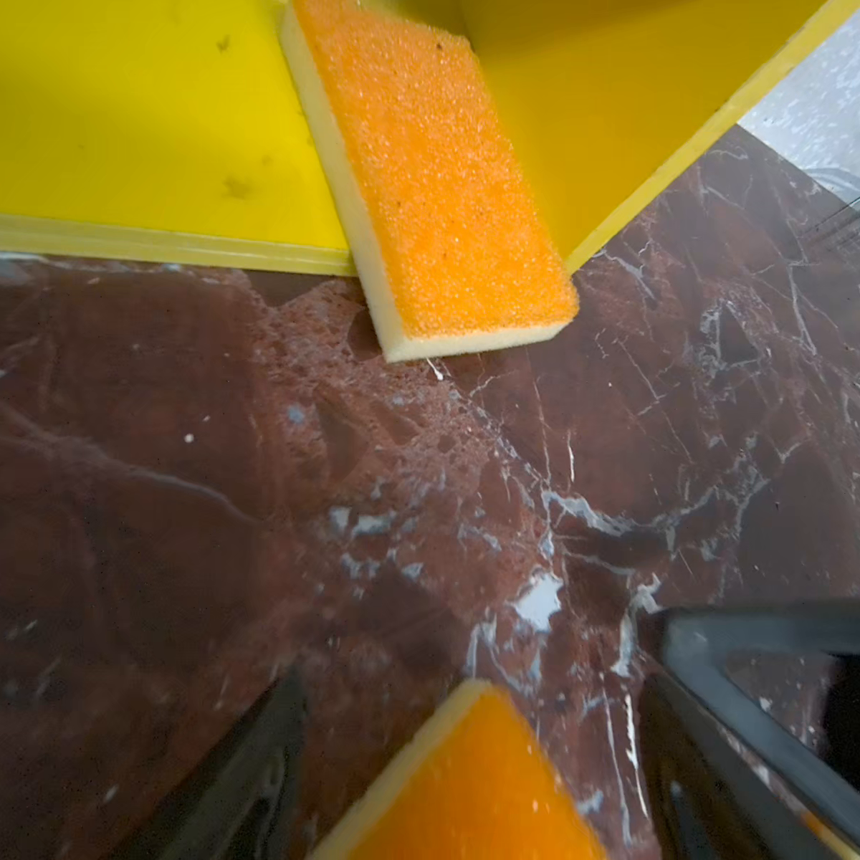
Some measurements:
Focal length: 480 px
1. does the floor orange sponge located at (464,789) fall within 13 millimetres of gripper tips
no
